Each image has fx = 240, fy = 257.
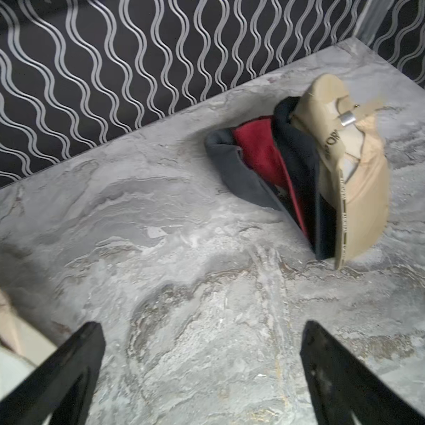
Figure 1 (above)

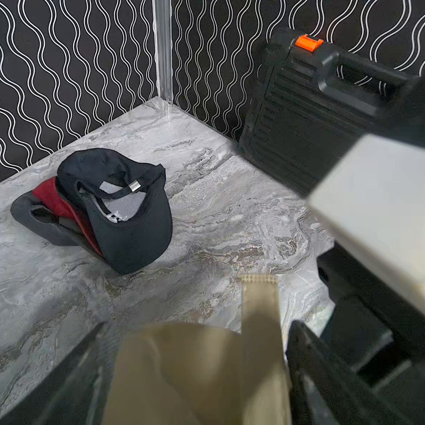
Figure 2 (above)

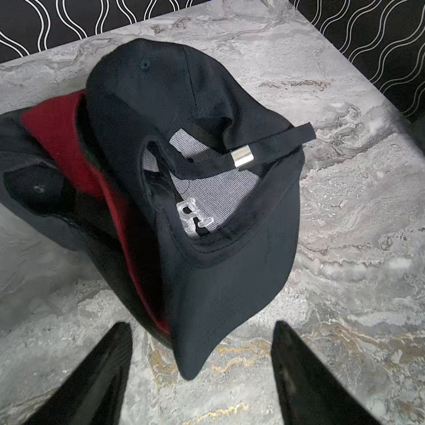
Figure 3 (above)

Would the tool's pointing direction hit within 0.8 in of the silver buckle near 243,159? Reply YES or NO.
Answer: NO
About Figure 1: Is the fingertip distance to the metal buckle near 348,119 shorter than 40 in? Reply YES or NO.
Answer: YES
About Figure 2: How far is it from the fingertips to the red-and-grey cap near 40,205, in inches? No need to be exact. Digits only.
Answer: 17
